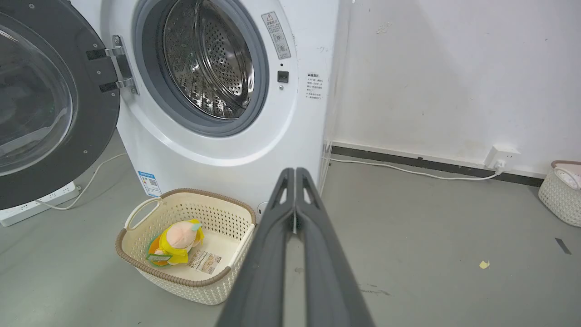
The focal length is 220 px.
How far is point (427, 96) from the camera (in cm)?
85.1
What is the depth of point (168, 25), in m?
0.544
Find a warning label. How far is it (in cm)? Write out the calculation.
Pixel: (313, 78)
Opposite edges: (314, 99), (315, 73)
Span in the image = sqrt((315 - 314)**2 + (99 - 73)**2) = 26 px
Actual span ~ 4.6 cm
Distance from the camera = focal length * actual span / span in the image = 220 * 4.6 / 26 = 38.9 cm
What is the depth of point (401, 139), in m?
0.967
